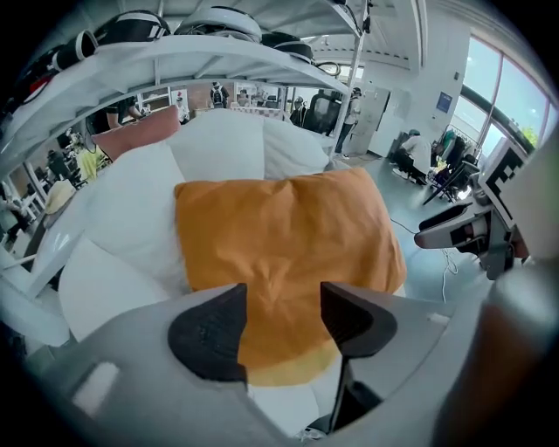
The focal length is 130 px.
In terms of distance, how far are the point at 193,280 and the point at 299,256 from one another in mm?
180

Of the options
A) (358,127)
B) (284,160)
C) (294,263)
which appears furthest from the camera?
(358,127)

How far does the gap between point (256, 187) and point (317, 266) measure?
177mm

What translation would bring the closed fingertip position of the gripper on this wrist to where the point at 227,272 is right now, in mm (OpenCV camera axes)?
(-84, 18, 65)

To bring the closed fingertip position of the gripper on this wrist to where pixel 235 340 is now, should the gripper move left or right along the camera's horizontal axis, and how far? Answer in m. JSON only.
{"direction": "left", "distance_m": 0.038}

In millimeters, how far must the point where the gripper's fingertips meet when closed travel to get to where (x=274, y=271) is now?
86

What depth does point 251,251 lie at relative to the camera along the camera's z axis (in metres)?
0.194

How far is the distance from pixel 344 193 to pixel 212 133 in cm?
32.7

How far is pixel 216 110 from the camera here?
0.254 m

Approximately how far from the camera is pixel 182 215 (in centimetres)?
20.2

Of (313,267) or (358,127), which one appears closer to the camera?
(313,267)

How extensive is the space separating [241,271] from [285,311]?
8.6 cm

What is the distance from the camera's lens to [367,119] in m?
2.241

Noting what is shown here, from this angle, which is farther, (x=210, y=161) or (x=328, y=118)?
(x=328, y=118)

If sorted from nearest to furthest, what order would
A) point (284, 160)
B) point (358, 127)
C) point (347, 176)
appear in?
point (347, 176)
point (284, 160)
point (358, 127)

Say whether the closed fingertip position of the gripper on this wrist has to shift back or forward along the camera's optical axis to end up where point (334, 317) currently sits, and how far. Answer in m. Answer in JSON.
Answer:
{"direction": "back", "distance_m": 0.040}

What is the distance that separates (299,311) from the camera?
0.576 feet

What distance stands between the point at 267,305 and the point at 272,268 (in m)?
0.054

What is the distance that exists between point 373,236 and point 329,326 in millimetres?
231

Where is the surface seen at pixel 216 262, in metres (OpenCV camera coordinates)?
(-0.095, 0.058, 0.179)

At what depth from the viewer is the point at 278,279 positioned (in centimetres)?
18.9

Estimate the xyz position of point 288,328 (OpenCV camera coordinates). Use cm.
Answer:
(1.1, 15.6, 16.5)

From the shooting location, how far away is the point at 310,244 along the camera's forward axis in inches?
8.67

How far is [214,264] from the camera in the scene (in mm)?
178

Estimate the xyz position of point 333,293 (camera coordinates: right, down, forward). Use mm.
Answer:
(31, 42, 70)

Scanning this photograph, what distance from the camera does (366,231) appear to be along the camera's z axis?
24.0 cm

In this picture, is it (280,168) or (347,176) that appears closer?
(347,176)
